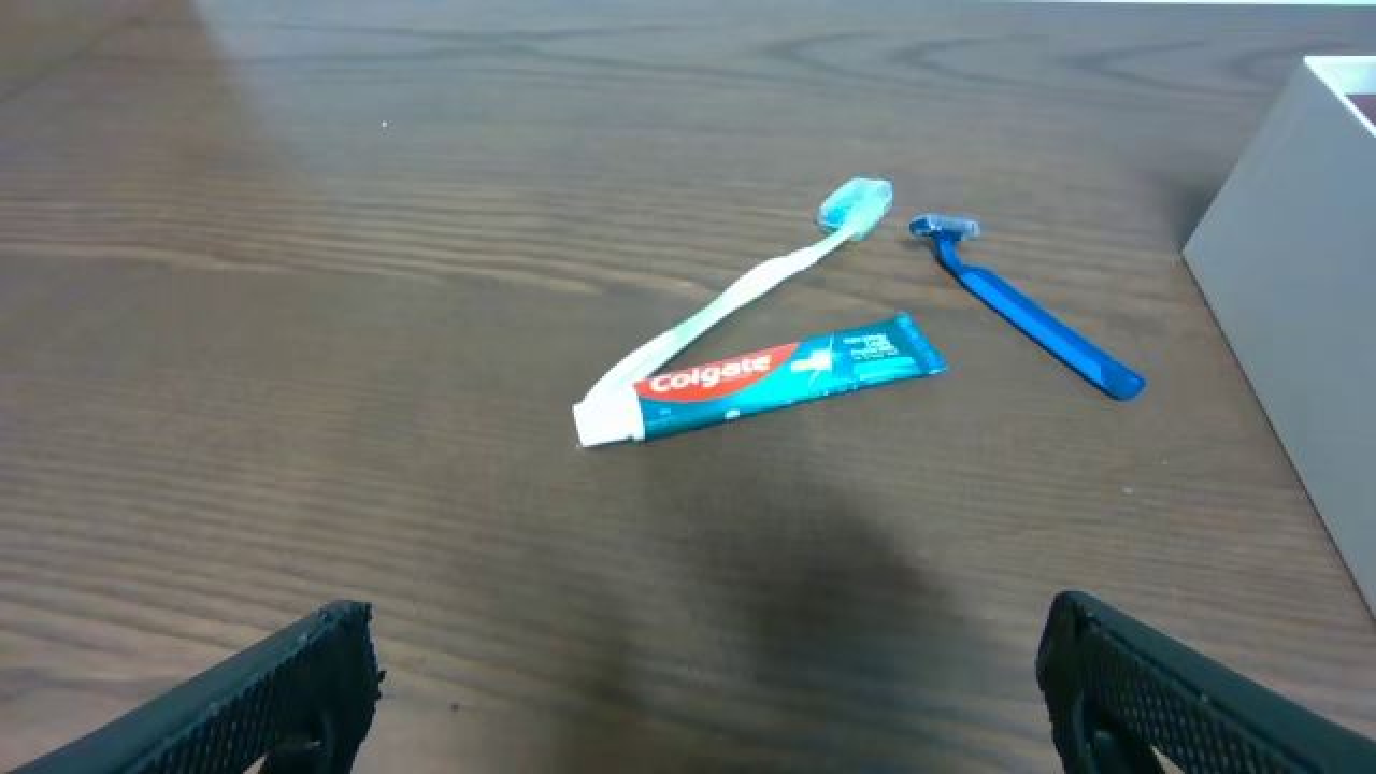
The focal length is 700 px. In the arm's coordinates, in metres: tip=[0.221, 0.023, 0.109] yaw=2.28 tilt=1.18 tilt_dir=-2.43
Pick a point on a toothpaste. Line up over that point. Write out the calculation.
Toothpaste: at (867, 355)
Where the gripper would land: below the image
Error right in the image: about 0.068 m
Error up in the image: about 0.153 m
Image right, in the arm's axes = (cos(yaw), sin(yaw)) = (cos(2.28), sin(2.28)) = (-0.651, 0.759)
Image up, in the arm's axes = (-sin(yaw), cos(yaw)) = (-0.759, -0.651)
Move = error right * image right + error up * image up = 0.068 * (-0.651, 0.759) + 0.153 * (-0.759, -0.651) = (-0.160, -0.048) m
New position = tip + move = (0.221, 0.023) + (-0.160, -0.048) = (0.061, -0.025) m
Length of the move = sqrt((-0.160)^2 + (-0.048)^2) = 0.167 m
Already lined up (within 0.02 m)? 0.167 >= 0.02, so no
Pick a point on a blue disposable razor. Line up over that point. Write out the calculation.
Blue disposable razor: at (949, 228)
Where the gripper would land: below the image
Error right in the image: about 0.117 m
Error up in the image: about 0.228 m
Image right, in the arm's axes = (cos(yaw), sin(yaw)) = (cos(2.28), sin(2.28)) = (-0.651, 0.759)
Image up, in the arm's axes = (-sin(yaw), cos(yaw)) = (-0.759, -0.651)
Move = error right * image right + error up * image up = 0.117 * (-0.651, 0.759) + 0.228 * (-0.759, -0.651) = (-0.249, -0.060) m
New position = tip + move = (0.221, 0.023) + (-0.249, -0.060) = (-0.028, -0.037) m
Length of the move = sqrt((-0.249)^2 + (-0.060)^2) = 0.256 m
Already lined up (within 0.02 m)? 0.256 >= 0.02, so no
